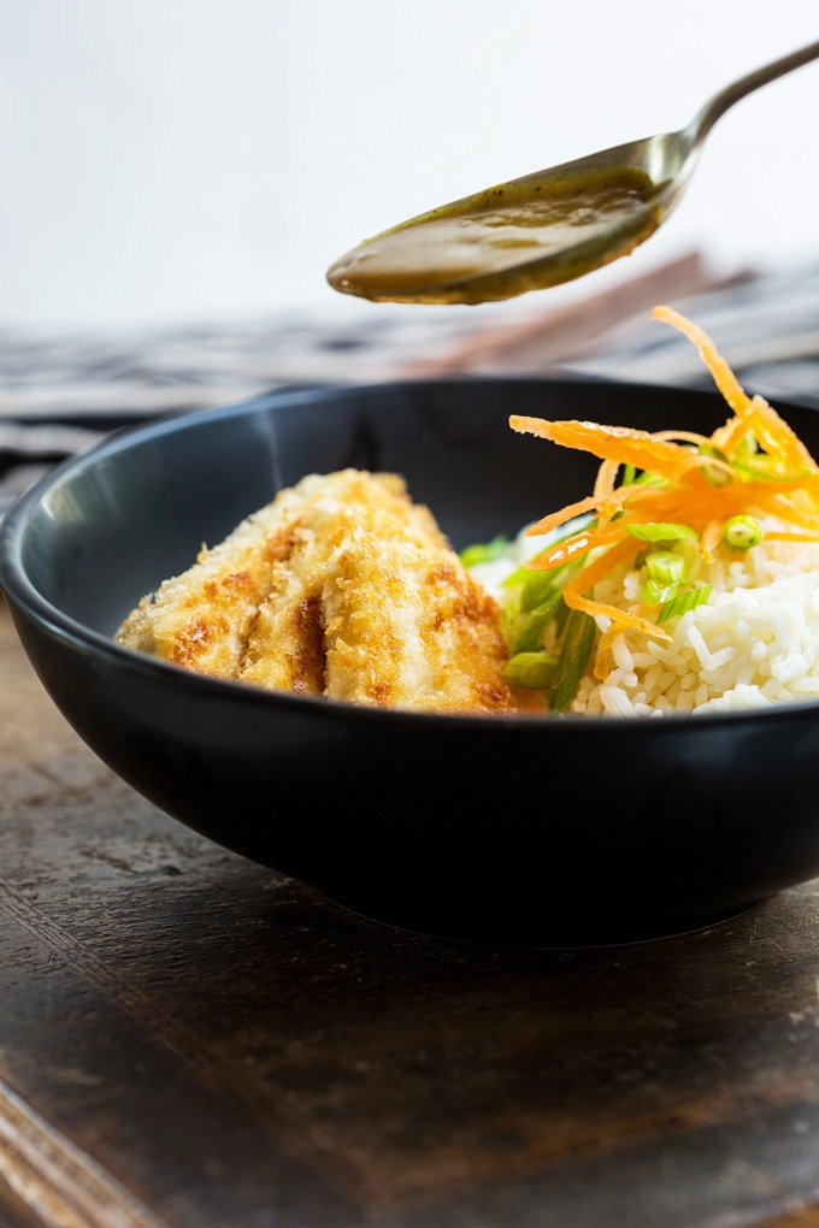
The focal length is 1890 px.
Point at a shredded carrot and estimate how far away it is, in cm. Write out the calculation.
Location: (707, 358)
Edge pixels: (663, 306), (748, 408)
Apparent size = √((748 - 663)² + (408 - 306)²) = 133 px
Actual size ≈ 3.2 cm
Distance from the camera = focal length · actual size / apparent size = 1890 · 3.2 / 133 = 45.5 cm
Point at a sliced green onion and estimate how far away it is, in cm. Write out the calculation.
Location: (572, 659)
Edge pixels: (557, 712), (584, 610)
Apparent size = √((584 - 557)² + (712 - 610)²) = 106 px
Actual size ≈ 2.4 cm
Distance from the camera = focal length · actual size / apparent size = 1890 · 2.4 / 106 = 42.8 cm
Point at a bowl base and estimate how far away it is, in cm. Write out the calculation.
Location: (541, 925)
Edge pixels: (319, 892), (765, 903)
Apparent size = √((765 - 319)² + (903 - 892)²) = 446 px
Actual size ≈ 8.8 cm
Distance from the camera = focal length · actual size / apparent size = 1890 · 8.8 / 446 = 37.3 cm
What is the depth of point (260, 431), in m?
0.520
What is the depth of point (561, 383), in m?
0.540
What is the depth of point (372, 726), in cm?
33.5
